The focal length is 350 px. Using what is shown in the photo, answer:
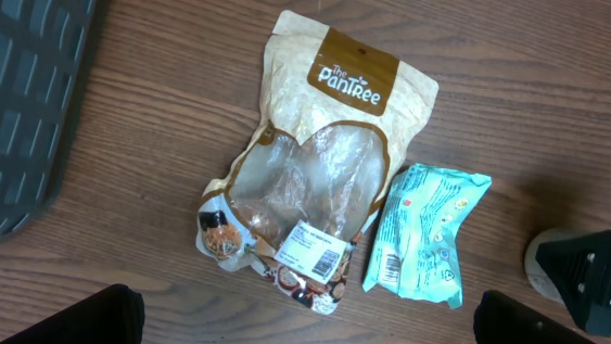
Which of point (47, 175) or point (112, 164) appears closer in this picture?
point (47, 175)

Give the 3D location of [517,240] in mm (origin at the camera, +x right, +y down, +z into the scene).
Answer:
(198, 64, 325)

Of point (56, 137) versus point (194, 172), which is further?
point (194, 172)

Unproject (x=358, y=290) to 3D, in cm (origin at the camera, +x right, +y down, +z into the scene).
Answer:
(4.7, 10.5, 31.1)

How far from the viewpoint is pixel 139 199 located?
299 millimetres

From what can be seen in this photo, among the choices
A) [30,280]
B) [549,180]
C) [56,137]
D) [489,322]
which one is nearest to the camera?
[489,322]

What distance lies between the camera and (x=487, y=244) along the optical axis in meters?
0.322

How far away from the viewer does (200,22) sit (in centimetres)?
30.9

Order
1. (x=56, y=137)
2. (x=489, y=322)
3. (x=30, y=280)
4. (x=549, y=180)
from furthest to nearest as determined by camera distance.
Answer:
(x=549, y=180)
(x=30, y=280)
(x=56, y=137)
(x=489, y=322)

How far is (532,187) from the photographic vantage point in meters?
0.328

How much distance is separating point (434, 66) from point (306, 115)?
138 mm

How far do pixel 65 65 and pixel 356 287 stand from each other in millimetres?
282

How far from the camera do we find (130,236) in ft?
0.973

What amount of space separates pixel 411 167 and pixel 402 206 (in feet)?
0.113

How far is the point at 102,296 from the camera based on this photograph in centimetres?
8.4

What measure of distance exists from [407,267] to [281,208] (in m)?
0.113

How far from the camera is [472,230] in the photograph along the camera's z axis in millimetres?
322

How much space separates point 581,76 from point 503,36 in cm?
8.7

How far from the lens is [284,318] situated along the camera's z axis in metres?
0.304

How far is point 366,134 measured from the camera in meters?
0.287

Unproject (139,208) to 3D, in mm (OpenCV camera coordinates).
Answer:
(-141, 31, 298)

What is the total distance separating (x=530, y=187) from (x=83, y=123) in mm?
404

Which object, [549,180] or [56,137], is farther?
[549,180]
